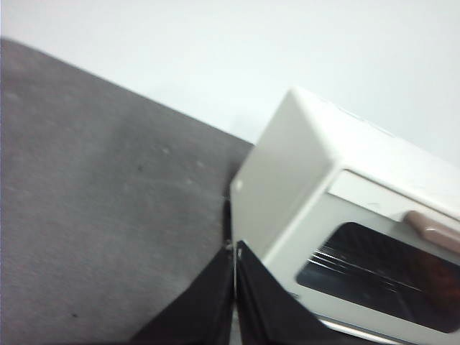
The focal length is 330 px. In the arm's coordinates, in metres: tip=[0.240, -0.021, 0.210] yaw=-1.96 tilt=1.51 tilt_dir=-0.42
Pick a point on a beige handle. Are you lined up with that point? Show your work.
Beige handle: at (433, 231)
Going straight down, the gripper lands: below the image
Offset right in the image ≈ 0.165 m
Offset up in the image ≈ 0.110 m
Image right, in the arm's axes = (cos(yaw), sin(yaw)) = (cos(-1.96), sin(-1.96)) = (-0.379, -0.925)
Image up, in the arm's axes = (-sin(yaw), cos(yaw)) = (0.925, -0.379)
Move = offset right × image right + offset up × image up = 0.165 × (-0.379, -0.925) + 0.110 × (0.925, -0.379) = (0.039, -0.194) m
Goal = tip + move = (0.240, -0.021) + (0.039, -0.194) = (0.279, -0.215) m
Length of the move = √(0.039² + (-0.194)²) = 0.198 m
Lined up (within 0.02 m)? 0.198 ≥ 0.02, so no
